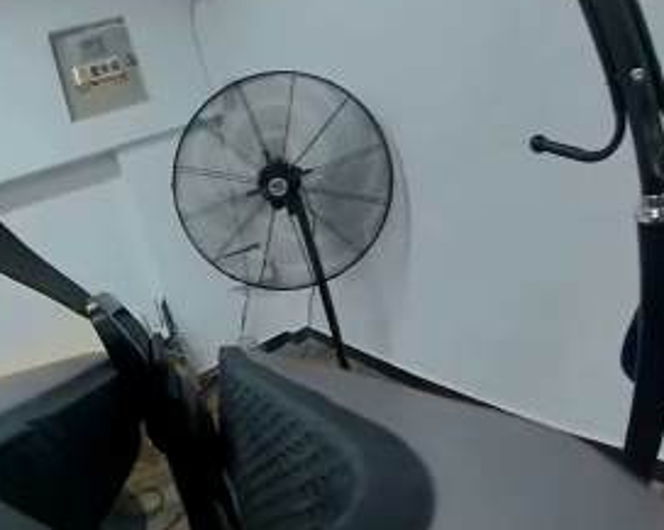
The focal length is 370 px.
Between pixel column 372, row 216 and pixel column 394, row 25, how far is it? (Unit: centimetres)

I'd say 68.5 cm.

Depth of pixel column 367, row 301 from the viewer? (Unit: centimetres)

It's roughly 197.9 cm from the lens.

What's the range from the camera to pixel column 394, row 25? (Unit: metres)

1.118 m, roughly.

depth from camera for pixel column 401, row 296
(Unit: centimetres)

I'd say 175.9 cm.

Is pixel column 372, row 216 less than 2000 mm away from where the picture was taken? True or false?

True.

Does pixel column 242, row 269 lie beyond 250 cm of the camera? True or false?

False.

